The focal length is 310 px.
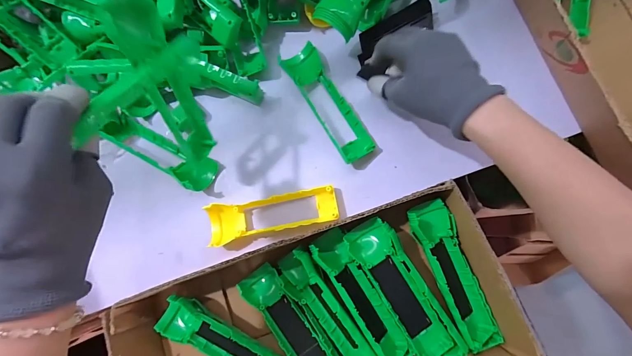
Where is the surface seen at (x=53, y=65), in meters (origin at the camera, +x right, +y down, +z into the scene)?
(-0.322, -0.138, 0.375)

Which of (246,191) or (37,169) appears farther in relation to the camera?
(246,191)

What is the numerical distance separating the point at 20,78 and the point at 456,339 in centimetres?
60.6

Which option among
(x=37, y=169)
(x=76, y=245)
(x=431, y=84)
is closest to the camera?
(x=37, y=169)

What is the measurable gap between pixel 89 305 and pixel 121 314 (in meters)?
0.084

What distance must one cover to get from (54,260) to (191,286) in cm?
24.5

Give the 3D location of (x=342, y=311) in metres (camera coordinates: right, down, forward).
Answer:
(0.030, 0.152, 0.349)

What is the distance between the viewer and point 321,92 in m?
0.393

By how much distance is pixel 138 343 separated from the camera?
0.376 meters

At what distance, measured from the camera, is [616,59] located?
35.3cm

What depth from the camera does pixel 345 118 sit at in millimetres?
384

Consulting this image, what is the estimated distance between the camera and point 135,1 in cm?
24.4

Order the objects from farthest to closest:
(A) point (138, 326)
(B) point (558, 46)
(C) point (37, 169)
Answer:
(A) point (138, 326) → (B) point (558, 46) → (C) point (37, 169)

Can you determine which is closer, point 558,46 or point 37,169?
point 37,169

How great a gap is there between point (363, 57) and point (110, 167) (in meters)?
0.375

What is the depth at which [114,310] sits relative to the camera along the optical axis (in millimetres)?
355

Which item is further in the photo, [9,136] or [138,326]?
[138,326]

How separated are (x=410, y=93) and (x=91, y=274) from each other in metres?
0.462

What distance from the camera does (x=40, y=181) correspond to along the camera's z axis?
0.171 metres

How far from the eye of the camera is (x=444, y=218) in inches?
14.06

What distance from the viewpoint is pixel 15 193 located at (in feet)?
0.548

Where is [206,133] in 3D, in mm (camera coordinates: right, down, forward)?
(-126, -51, 351)

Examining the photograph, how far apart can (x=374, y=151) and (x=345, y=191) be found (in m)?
0.061
